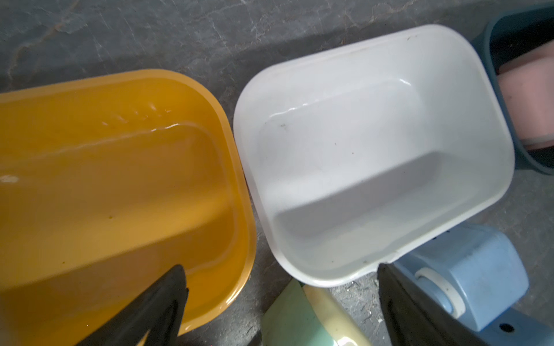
1. To get the white oblong plastic tray located at [374, 141] straight ahead of the gripper, up or down in its camera view?
up
2. How far left or right should I steer the arm to line up with the white oblong plastic tray located at [374, 141]? (Unit: millimeters)
right: 112
3. I need to center on the yellow plastic tray located at [124, 192]. Shift left or right?
left
4. fingertips to the white oblong plastic tray located at [374, 141], forward component along the gripper's pointing direction only? (Unit: millimeters) Just the number.
154
5. How far should the end effector advance along its axis to be level with the yellow plastic tray located at [124, 192]? (Unit: millimeters) Just the number.
87
